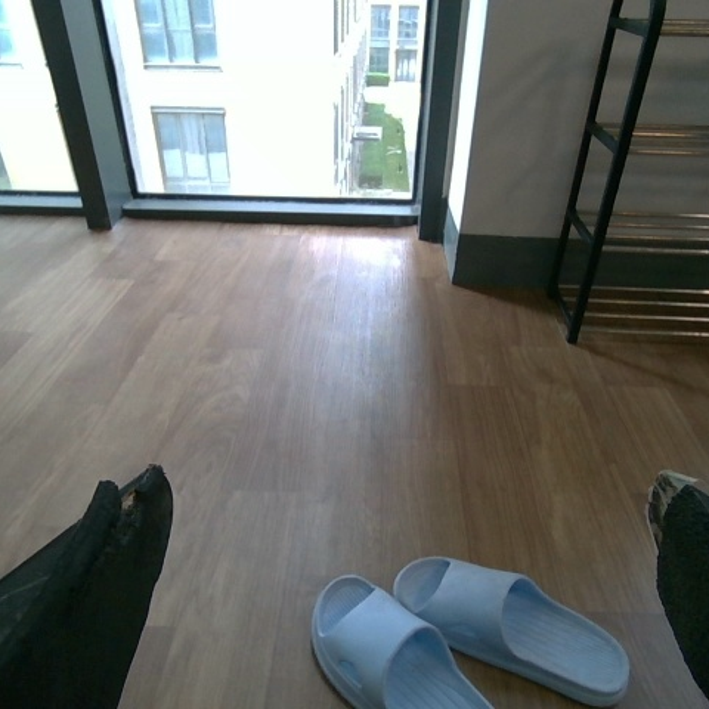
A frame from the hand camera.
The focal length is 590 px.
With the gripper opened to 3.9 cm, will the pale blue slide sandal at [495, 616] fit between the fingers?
Nope
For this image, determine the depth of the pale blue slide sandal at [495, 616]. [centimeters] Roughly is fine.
56 cm
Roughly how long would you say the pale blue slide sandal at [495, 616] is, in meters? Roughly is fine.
0.23 m
